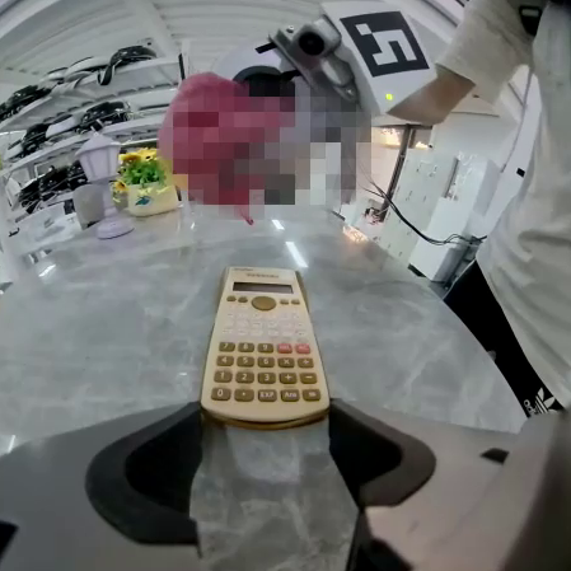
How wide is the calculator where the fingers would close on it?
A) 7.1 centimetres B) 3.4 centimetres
A)
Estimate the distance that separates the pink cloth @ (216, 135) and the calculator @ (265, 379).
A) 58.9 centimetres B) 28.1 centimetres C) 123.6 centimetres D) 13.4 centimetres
D)
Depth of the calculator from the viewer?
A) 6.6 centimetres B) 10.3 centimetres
B)
